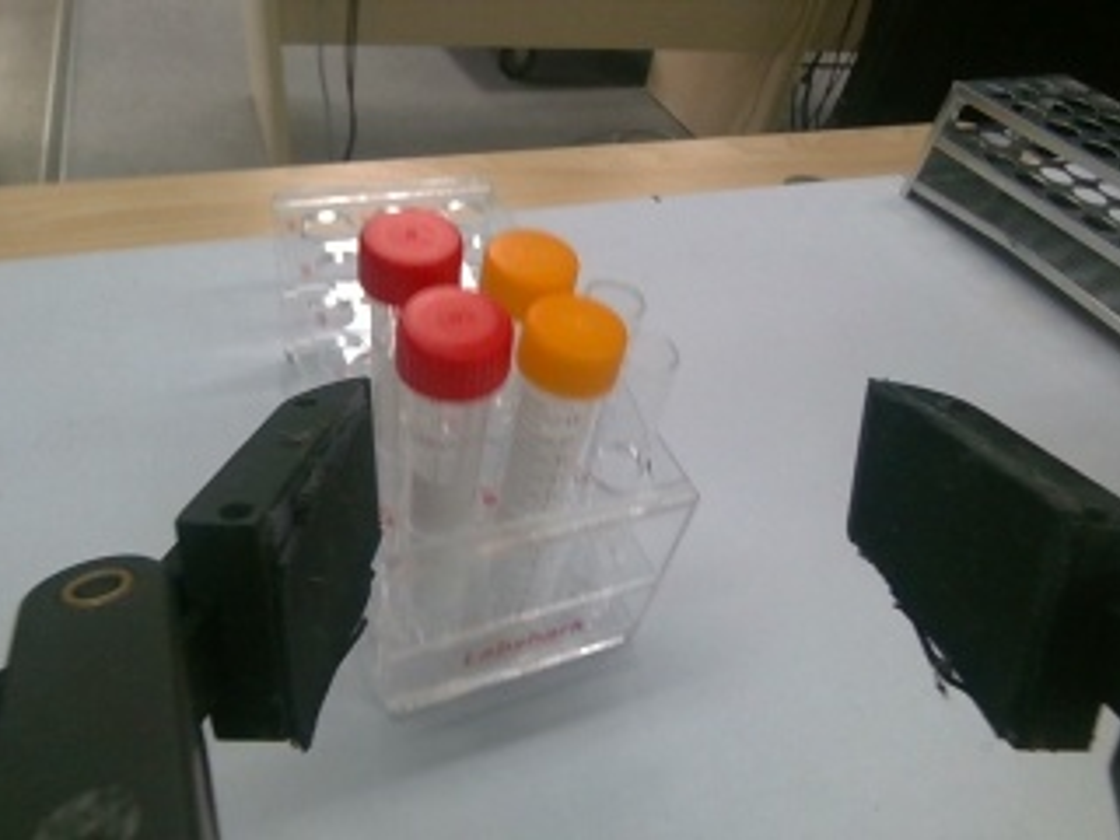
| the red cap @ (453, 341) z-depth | 138 millimeters. |
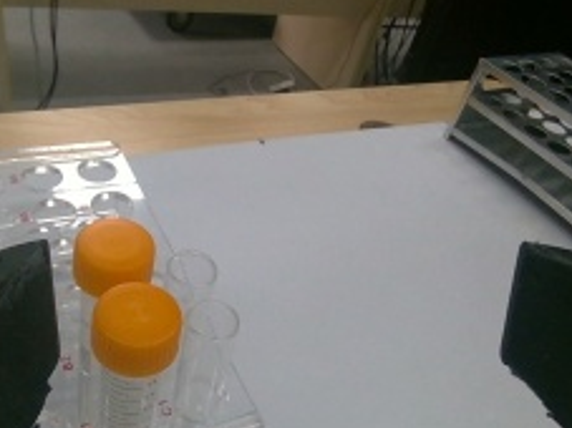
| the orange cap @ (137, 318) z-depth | 124 millimeters. |
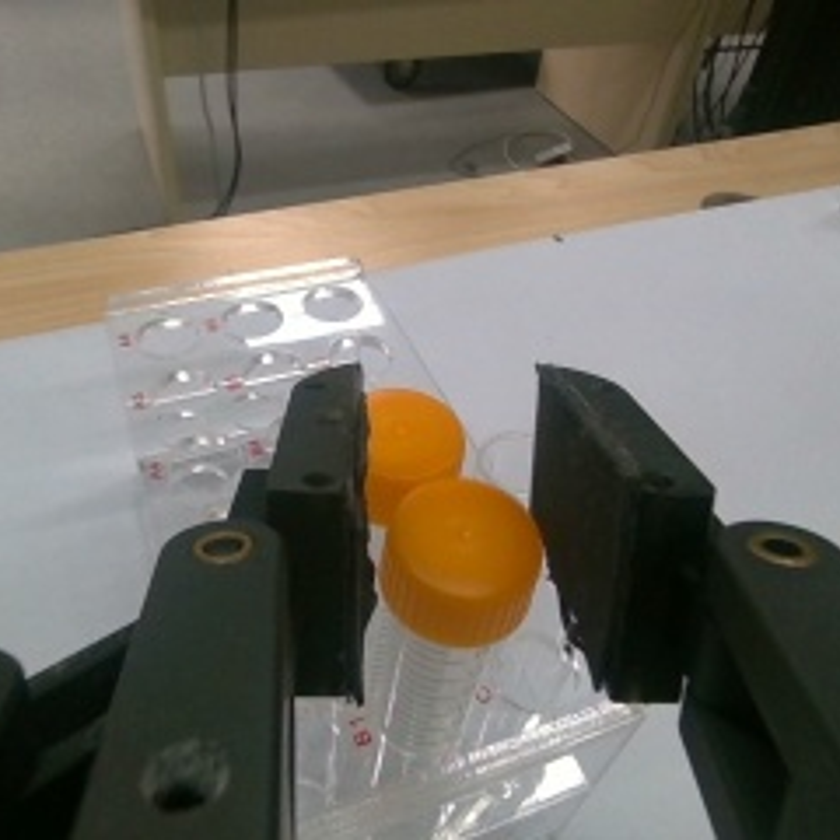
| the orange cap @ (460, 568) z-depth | 87 millimeters. |
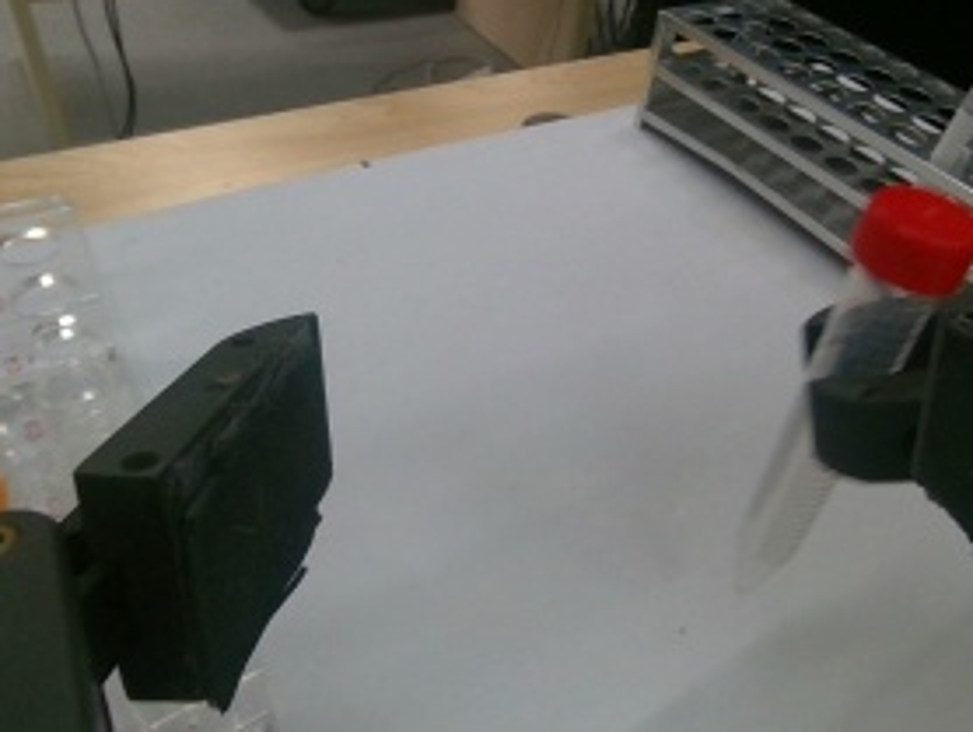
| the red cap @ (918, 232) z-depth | 129 millimeters. |
